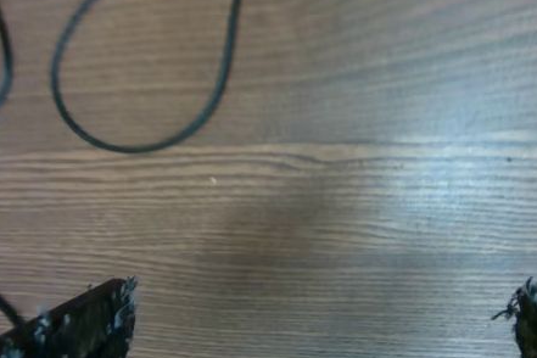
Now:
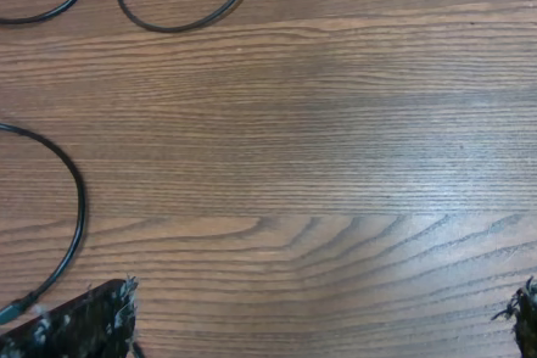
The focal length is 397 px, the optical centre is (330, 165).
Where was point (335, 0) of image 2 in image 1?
[333, 118]
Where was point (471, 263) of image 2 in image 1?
out of view
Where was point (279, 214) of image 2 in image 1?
out of view
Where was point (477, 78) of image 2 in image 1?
[513, 236]
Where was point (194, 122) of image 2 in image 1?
[163, 275]
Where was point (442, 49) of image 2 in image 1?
[470, 194]
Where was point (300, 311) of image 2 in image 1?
out of view
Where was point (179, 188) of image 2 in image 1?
[151, 357]
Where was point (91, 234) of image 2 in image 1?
out of view
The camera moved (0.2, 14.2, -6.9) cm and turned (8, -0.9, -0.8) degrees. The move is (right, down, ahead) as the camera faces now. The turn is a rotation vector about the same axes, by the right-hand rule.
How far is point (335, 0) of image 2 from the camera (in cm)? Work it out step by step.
Same point in image 1: (333, 118)
Lens distortion: small
With the camera's turn undone = (333, 118) rotated by (-8, 0.9, 0.8) degrees = (339, 174)
Disparity in y = 174 - 0 = 174 px
Pixels from centre = 174 - 165 = 9 px
Depth = (focal length * move down - pixels from centre * move ahead) / disparity = (397 * 14.2 - 9 * (-6.9)) / 174 = (5637.4 - (-62.1)) / 174 = 5699.5 / 174 = 32.8 cm
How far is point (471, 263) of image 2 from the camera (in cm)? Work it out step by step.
Same point in image 1: out of view, so can't triangulate
Depth by eye ≈ 26.9 cm
